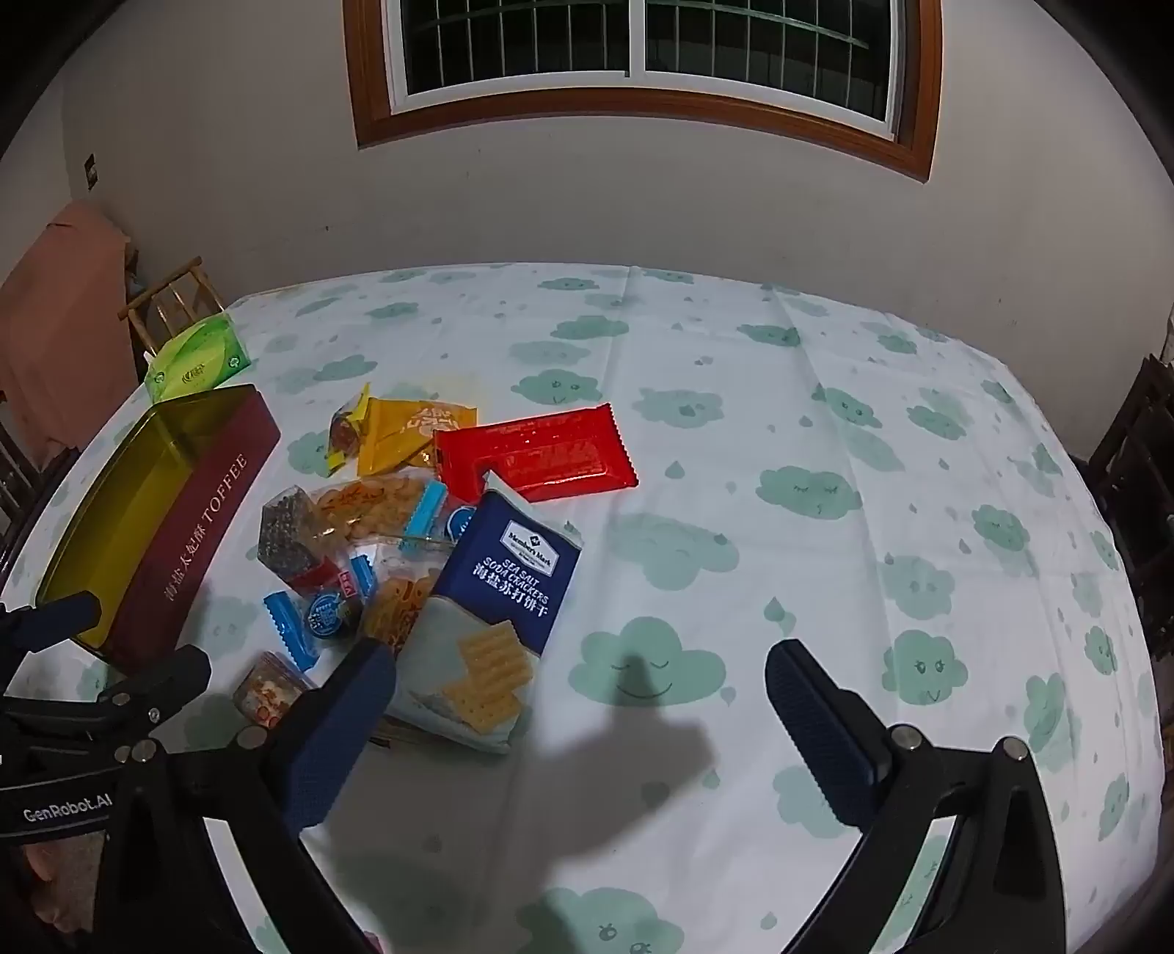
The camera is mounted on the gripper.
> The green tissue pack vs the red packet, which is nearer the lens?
the red packet
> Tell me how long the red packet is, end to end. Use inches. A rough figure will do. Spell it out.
four inches
